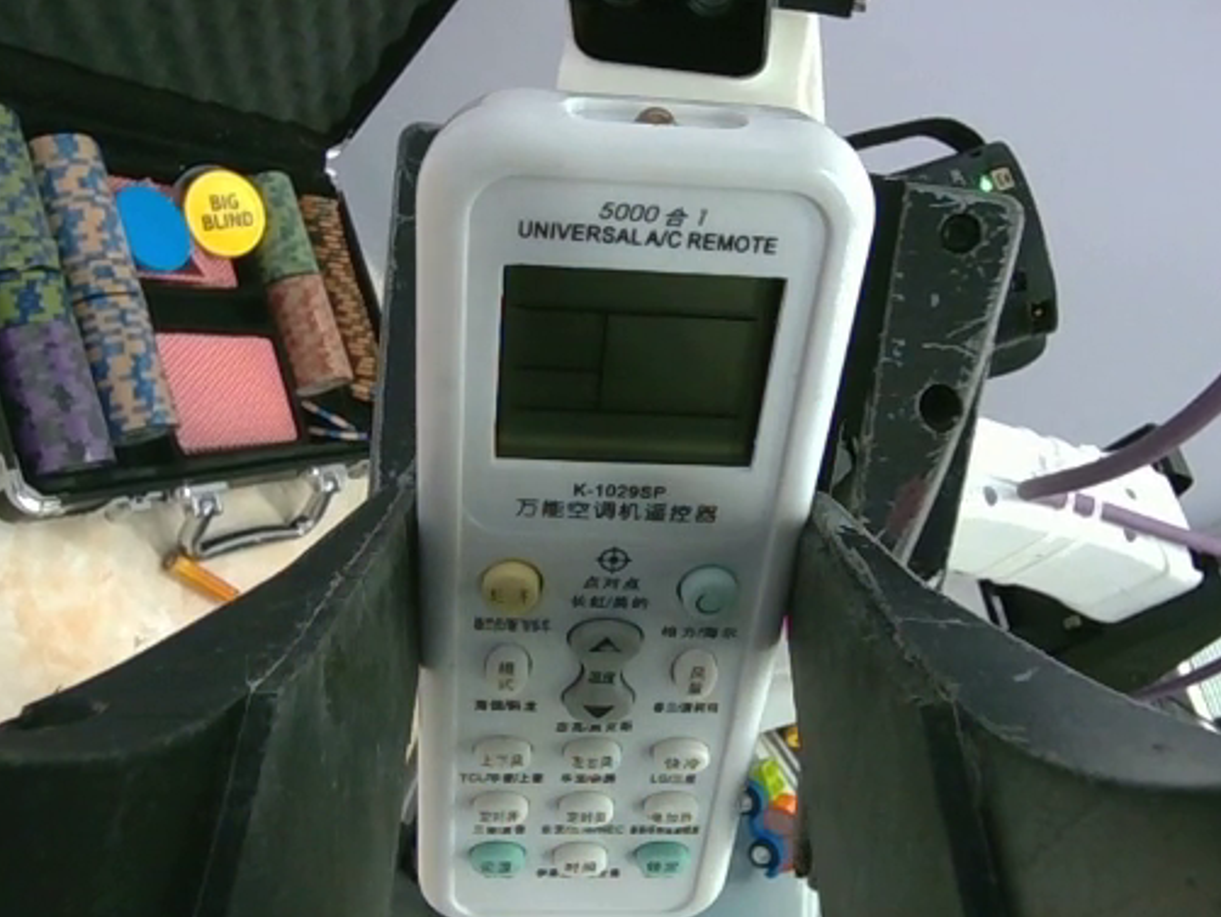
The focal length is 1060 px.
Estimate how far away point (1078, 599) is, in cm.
45.8
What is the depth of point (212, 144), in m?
0.628
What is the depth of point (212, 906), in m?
0.069
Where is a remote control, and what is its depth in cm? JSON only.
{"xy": [645, 229], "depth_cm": 11.3}
